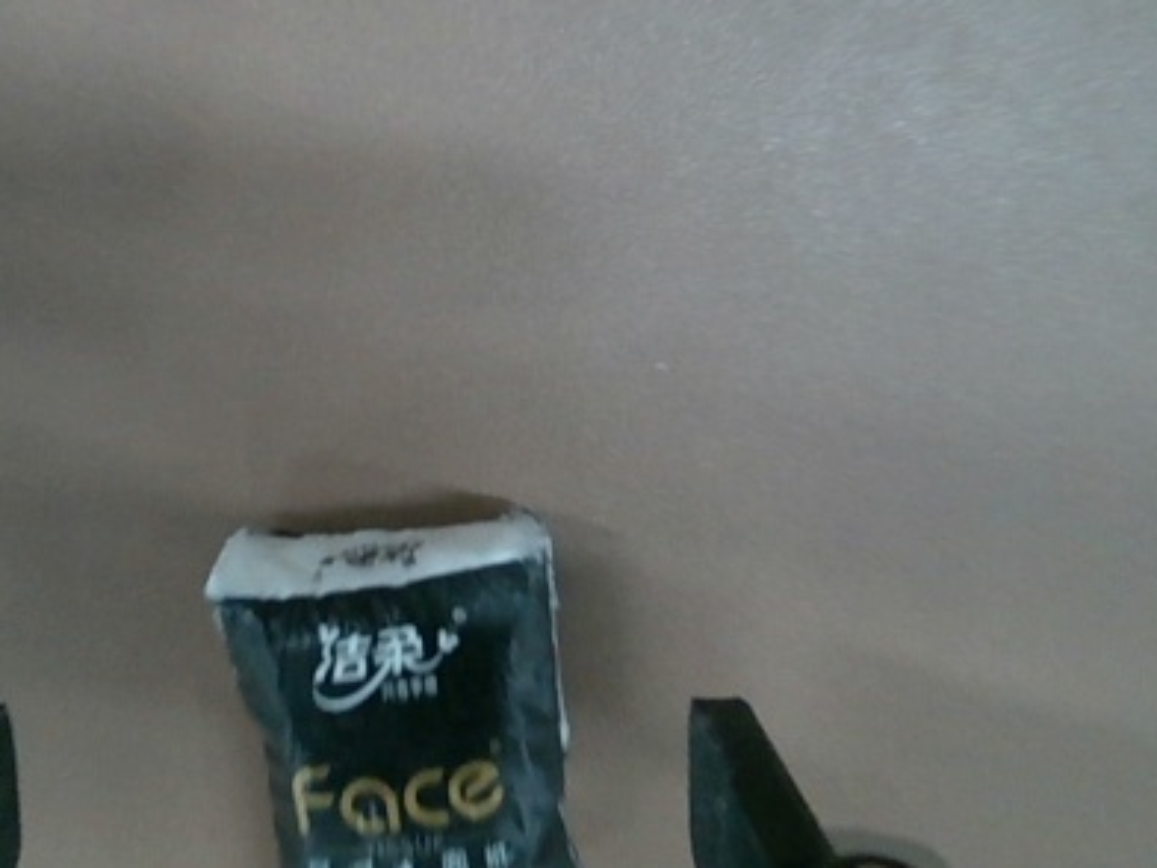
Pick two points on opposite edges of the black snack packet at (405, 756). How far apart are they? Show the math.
Real span: about 4.3 cm
Endpoints: (270, 770), (564, 740)
Apparent span = sqrt((564 - 270)^2 + (770 - 740)^2) = 296 px
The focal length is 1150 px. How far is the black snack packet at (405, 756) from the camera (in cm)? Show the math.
Depth = focal length * real span / apparent span = 1150 * 4.3 / 296 = 16.7 cm
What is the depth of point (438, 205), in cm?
18.5
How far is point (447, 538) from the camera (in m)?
0.169
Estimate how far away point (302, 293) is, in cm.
18.8
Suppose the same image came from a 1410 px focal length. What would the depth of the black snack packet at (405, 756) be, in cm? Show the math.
Depth = focal length * real span / apparent span = 1410 * 4.3 / 296 = 20.5 cm
